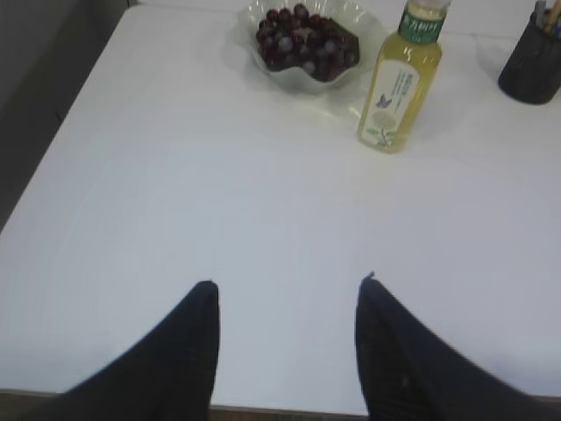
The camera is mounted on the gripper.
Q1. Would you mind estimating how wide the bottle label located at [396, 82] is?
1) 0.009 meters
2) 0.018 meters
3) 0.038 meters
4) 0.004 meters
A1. 3

